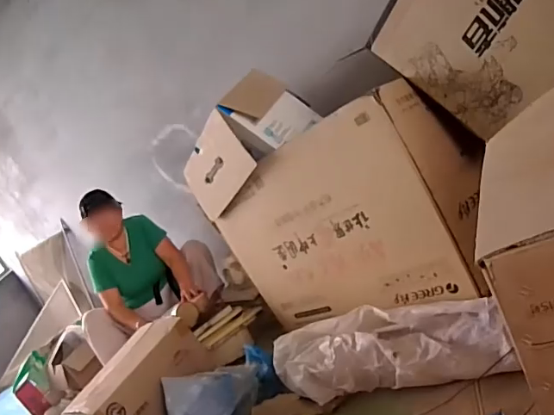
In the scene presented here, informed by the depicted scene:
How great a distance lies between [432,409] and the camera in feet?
3.877

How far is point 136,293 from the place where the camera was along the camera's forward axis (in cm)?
223.4

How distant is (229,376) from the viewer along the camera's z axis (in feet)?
5.161

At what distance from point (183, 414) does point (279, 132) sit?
888 mm

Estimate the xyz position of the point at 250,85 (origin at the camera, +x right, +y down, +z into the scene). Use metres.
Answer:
(-0.084, -0.379, 1.618)

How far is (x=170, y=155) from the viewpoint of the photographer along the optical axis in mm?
2451

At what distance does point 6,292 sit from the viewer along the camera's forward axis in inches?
186.21

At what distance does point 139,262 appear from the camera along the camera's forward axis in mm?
2274

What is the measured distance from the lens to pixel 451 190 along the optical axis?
1.284m

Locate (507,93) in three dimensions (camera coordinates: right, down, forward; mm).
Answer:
(524, -283, 1138)

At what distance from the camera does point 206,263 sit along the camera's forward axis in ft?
7.895

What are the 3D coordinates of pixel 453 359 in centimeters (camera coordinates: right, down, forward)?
(40.7, 34.4, 114.6)

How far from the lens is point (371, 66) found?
174.3cm
